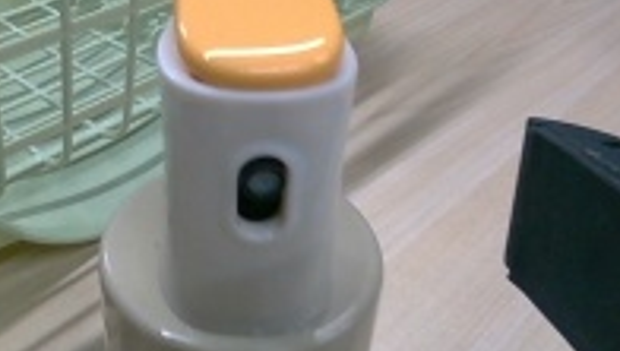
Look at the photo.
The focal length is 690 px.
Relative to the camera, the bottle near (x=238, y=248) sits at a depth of 118 millimeters.
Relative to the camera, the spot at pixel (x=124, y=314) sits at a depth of 133 millimeters.
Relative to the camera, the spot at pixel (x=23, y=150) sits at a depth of 239 millimeters.
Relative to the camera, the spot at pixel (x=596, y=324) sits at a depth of 94 millimeters.
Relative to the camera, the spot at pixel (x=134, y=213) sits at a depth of 152 millimeters.
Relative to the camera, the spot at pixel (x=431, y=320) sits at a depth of 277 millimeters.
